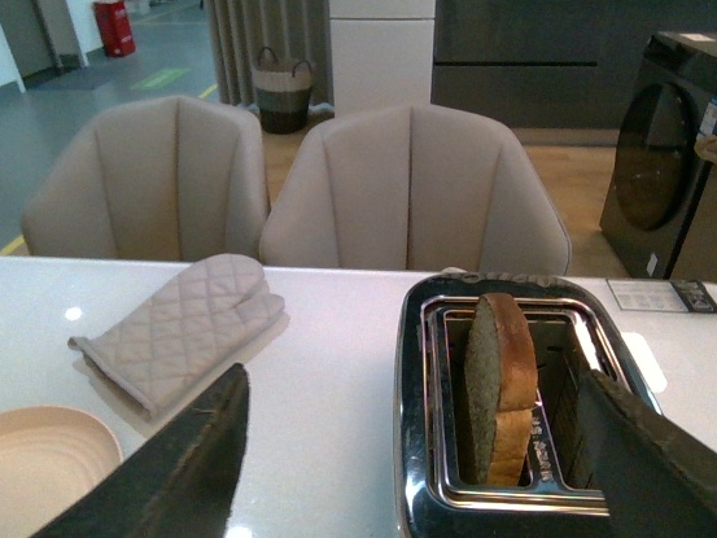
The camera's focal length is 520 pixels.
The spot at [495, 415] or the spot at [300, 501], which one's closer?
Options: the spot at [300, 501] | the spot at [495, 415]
the spot at [495, 415]
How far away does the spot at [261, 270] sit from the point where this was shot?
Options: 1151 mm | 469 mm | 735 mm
735 mm
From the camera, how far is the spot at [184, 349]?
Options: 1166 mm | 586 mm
586 mm
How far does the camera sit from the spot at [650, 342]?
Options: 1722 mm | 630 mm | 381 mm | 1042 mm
630 mm
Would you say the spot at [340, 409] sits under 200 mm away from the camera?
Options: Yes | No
No
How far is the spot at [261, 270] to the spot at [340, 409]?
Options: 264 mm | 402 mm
264 mm
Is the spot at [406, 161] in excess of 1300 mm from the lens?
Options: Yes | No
No
